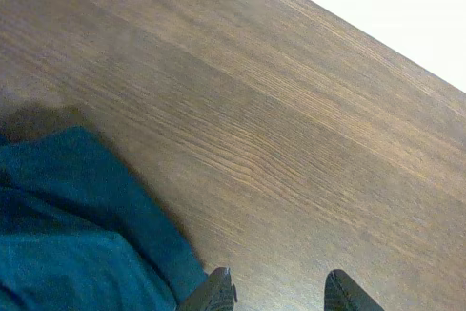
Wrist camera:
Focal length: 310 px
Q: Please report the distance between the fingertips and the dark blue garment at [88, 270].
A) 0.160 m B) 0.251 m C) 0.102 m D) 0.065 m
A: B) 0.251 m
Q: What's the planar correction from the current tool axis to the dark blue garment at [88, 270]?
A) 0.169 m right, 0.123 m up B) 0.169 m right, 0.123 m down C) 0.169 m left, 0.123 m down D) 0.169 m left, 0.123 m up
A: C) 0.169 m left, 0.123 m down
